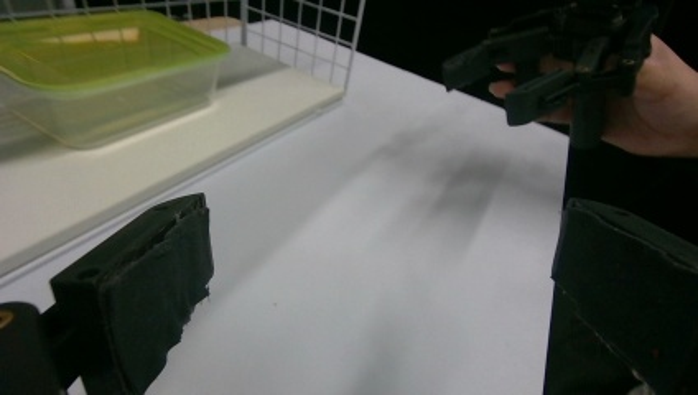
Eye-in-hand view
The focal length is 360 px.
Q: Given point <50, 265> and point <117, 190>, return the one farther from the camera.
A: point <117, 190>
Q: which is nearer, point <214, 68> or point <572, 272>
A: point <572, 272>
Q: Has point <23, 204> got more than 300 millimetres of space between it and the camera? (Y/N)
A: N
Q: Please report the distance between the lens and point <290, 40>.
A: ~534 millimetres
